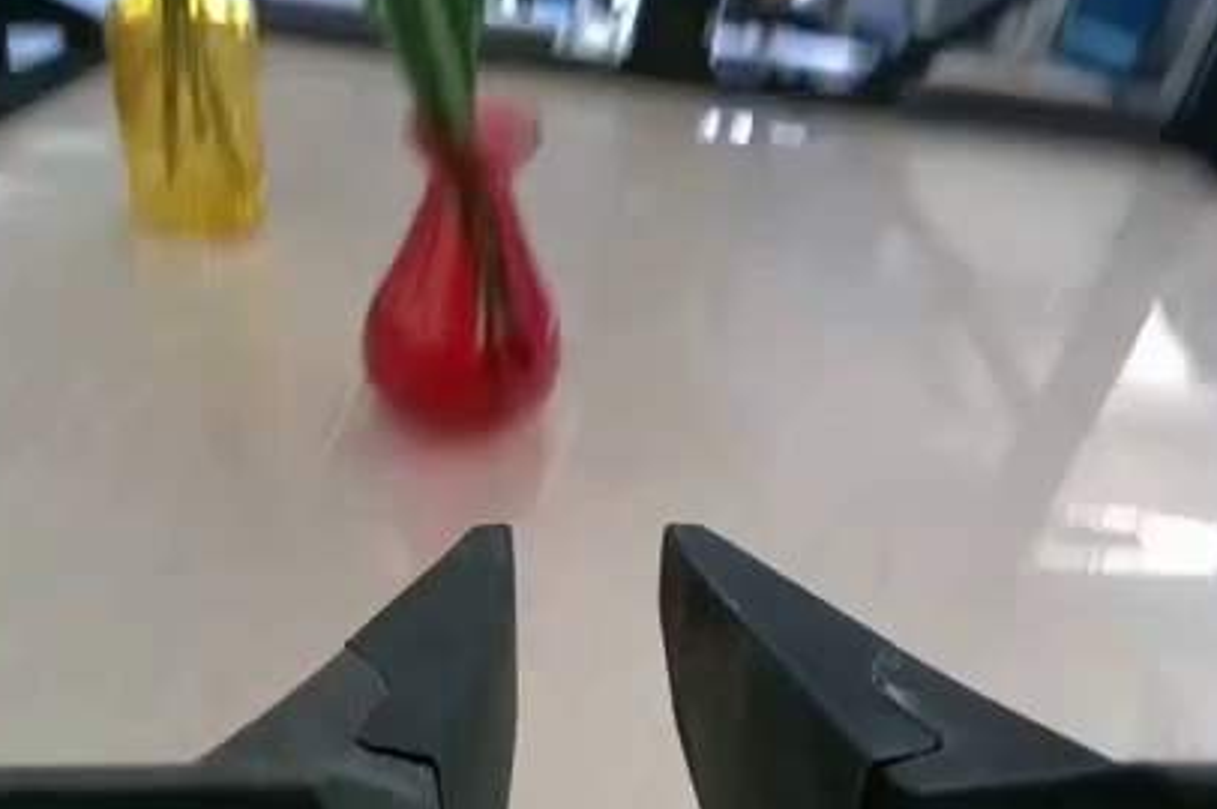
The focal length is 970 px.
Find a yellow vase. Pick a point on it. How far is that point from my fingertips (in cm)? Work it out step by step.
Where the fingertips would meet: pixel (588, 574), depth ≈ 11.0 cm
Yellow vase: pixel (178, 52), depth ≈ 40.8 cm
Ahead = object depth − fingertip depth = 40.8 − 11.0 = 29.8 cm
Right of the fingertips ≈ -14.5 cm
Down from the fingertips ≈ -16.7 cm
Total distance = √(ahead² + right² + down²) = √(29.8² + (-14.5)² + (-16.7)²) = 37.1 cm
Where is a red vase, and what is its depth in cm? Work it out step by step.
Position in the image: (460, 376)
Edges: (441, 150), (470, 430)
Size in the image = √((470 − 441)² + (430 − 150)²) = 281 px
True size ≈ 9.1 cm
Depth = focal length × true size / size in the image = 970 × 9.1 / 281 = 31.4 cm
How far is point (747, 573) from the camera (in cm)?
9.2
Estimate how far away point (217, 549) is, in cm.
29.4
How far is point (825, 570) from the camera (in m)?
0.31
